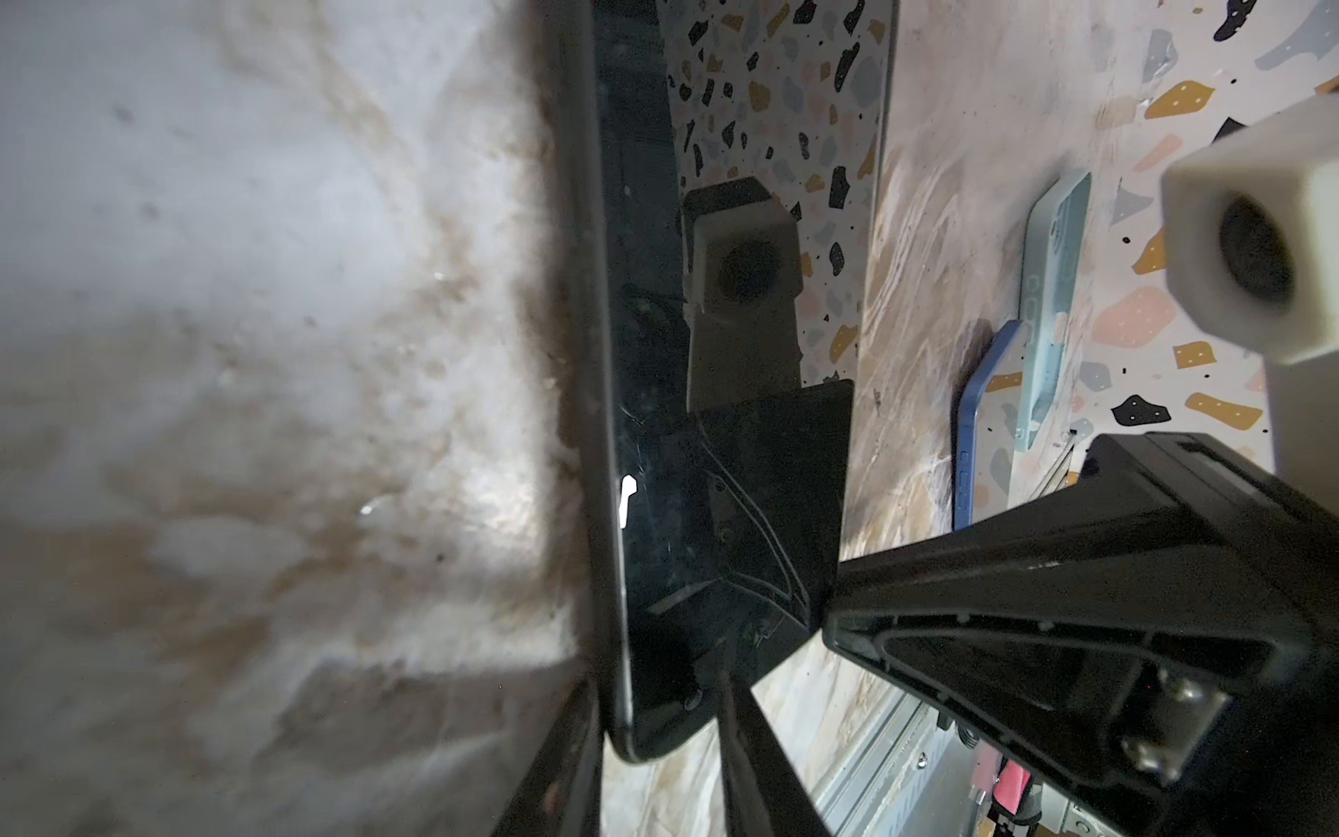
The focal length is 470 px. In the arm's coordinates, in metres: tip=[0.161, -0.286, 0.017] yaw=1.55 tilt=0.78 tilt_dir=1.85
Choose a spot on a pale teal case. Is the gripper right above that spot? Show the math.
Pale teal case: at (1054, 290)
Where the gripper would land: (654, 712)
Gap right in the image ~ 0.309 m
Gap up in the image ~ 0.082 m
Image right, in the arm's axes = (cos(yaw), sin(yaw)) = (cos(1.55), sin(1.55)) = (0.021, 1.000)
Image up, in the arm's axes = (-sin(yaw), cos(yaw)) = (-1.000, 0.021)
Move = gap right * image right + gap up * image up = 0.309 * (0.021, 1.000) + 0.082 * (-1.000, 0.021) = (-0.076, 0.311) m
Target = tip + move = (0.161, -0.286) + (-0.076, 0.311) = (0.085, 0.025) m
Length of the move = sqrt((-0.076)**2 + 0.311**2) = 0.320 m
Lined up (within 0.02 m)? 0.320 >= 0.02, so no
